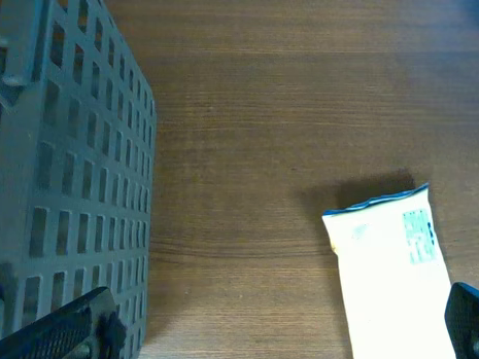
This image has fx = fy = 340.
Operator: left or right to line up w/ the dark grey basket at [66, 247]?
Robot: left
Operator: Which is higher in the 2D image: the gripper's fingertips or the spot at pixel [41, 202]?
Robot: the spot at pixel [41, 202]
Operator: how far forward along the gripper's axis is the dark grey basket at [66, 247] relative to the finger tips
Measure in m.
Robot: 0.102
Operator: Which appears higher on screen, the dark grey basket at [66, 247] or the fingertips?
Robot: the dark grey basket at [66, 247]
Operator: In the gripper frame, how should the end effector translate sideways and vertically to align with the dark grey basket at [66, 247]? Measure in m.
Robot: left by 0.139 and down by 0.056
